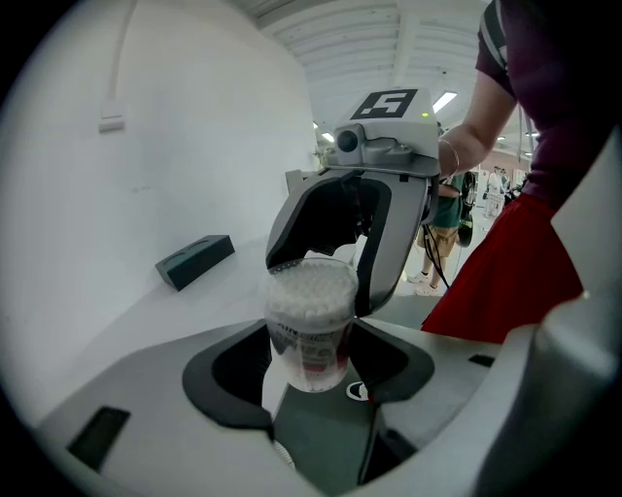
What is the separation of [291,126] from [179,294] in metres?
1.434

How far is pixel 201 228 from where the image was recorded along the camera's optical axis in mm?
513

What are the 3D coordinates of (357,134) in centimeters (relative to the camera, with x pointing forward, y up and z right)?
(9.9, 9.3, 3.8)

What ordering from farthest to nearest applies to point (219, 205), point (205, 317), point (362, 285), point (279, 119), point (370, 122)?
point (279, 119) > point (219, 205) > point (205, 317) > point (370, 122) > point (362, 285)

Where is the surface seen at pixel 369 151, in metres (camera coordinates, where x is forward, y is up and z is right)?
(0.101, 0.078, 0.047)

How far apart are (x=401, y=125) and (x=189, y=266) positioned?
52.6cm

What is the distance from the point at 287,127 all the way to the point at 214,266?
1.232 m

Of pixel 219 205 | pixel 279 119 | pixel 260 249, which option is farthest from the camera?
pixel 279 119

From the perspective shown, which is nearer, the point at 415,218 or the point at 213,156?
the point at 415,218

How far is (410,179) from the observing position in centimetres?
8.2

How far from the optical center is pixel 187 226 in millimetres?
456

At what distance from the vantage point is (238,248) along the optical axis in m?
0.539

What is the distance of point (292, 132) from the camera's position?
1.095 m

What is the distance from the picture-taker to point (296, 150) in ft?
3.946

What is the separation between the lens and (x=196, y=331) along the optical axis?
21.4 centimetres

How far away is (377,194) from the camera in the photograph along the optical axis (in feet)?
0.307

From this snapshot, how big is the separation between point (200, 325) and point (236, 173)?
697mm

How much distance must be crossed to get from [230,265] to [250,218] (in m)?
0.406

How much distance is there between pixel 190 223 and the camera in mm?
469

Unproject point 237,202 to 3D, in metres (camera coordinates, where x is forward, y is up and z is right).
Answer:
(0.676, 0.235, -0.367)

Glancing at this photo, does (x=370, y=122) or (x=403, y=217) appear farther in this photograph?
(x=370, y=122)

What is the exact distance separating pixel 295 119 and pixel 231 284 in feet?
5.081

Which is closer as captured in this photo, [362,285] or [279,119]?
[362,285]
